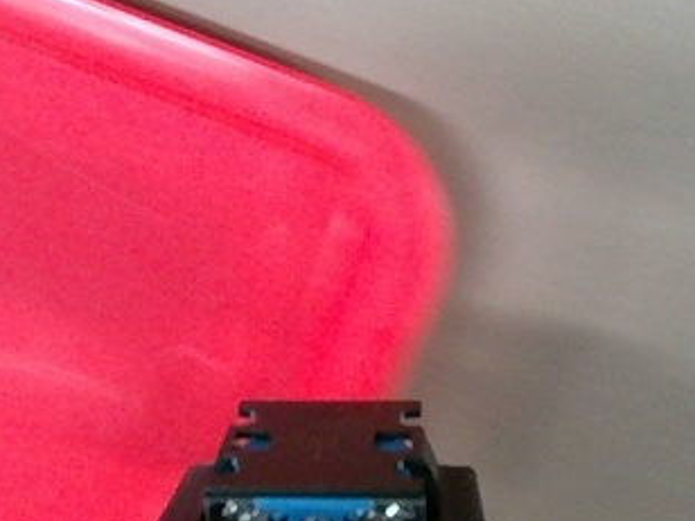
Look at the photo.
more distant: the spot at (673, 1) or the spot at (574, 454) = the spot at (574, 454)
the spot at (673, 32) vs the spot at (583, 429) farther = the spot at (583, 429)
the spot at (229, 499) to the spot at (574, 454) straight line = 5.4 in
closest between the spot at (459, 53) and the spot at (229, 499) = the spot at (229, 499)
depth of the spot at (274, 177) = 9.0 in
